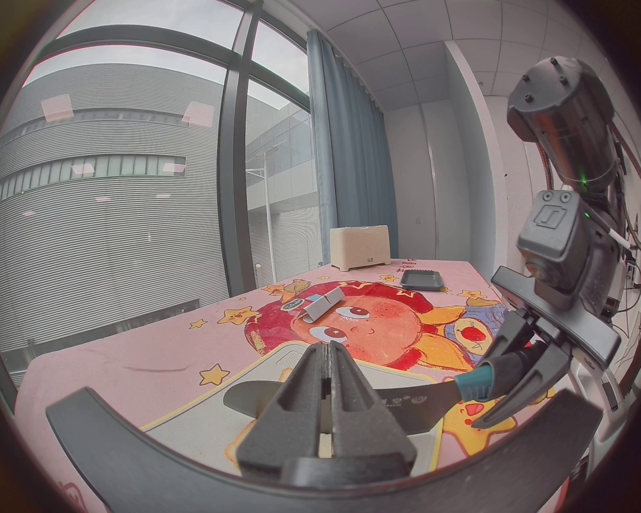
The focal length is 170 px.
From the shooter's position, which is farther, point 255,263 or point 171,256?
point 255,263

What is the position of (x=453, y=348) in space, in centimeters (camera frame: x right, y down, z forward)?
(16.9, 11.8, 17.0)

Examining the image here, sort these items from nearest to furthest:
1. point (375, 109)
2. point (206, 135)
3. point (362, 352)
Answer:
point (362, 352) → point (206, 135) → point (375, 109)

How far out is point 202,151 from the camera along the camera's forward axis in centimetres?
66.6

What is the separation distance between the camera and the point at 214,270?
0.777 metres

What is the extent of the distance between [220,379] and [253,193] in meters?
0.951

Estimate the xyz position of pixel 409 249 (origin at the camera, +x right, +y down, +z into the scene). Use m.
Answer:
(1.383, -0.094, 2.523)

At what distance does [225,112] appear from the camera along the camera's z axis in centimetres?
66.6

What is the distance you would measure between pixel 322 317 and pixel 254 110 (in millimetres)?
1231

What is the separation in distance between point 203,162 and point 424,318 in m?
1.027

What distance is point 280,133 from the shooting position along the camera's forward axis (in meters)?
1.032

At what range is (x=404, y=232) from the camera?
2524mm

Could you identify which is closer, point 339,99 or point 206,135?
point 206,135

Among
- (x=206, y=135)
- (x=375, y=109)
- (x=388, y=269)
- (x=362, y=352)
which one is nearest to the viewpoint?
(x=362, y=352)

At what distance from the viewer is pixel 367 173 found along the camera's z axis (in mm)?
1620

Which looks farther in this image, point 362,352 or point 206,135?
point 206,135

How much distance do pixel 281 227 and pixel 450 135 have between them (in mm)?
2780

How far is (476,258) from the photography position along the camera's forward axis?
5.456ft

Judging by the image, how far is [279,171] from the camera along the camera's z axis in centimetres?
105.5

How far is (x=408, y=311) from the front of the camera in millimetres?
286

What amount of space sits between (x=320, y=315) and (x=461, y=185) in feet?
9.164

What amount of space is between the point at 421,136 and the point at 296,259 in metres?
2.669

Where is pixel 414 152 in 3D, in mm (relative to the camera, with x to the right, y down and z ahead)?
(1445, -1591, 2205)
